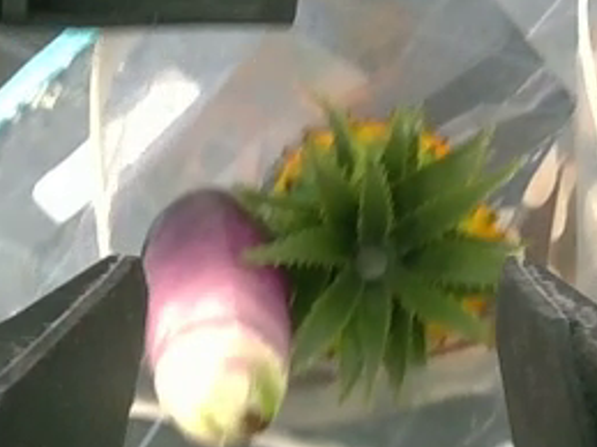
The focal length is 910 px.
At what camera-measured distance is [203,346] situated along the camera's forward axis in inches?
7.78

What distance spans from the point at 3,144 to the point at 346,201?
338 millimetres

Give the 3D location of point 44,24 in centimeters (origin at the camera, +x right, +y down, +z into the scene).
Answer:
(-5.5, -4.3, 19.5)

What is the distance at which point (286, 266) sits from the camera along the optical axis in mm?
253

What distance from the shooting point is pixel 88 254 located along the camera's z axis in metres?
0.485

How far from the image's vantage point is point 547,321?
11.3 cm

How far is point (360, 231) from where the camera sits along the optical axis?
264mm

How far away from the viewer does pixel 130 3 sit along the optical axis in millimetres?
210

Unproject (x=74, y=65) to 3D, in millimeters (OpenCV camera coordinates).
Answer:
(-138, -98, 559)

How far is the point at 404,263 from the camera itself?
266mm

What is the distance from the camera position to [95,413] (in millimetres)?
120

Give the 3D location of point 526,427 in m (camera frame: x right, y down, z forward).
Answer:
(0.031, 0.028, 0.123)

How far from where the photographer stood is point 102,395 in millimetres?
124
